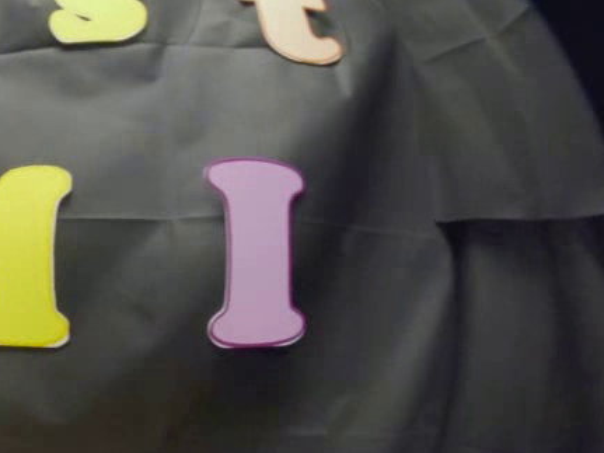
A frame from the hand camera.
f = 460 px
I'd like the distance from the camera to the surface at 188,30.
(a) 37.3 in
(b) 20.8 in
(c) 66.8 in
a
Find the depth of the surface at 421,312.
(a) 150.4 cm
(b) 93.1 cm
b
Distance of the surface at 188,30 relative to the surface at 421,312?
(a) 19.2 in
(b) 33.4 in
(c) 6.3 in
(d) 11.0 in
b
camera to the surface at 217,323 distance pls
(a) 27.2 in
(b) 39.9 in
a
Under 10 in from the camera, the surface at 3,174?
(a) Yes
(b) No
b
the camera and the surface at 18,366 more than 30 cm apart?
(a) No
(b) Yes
b
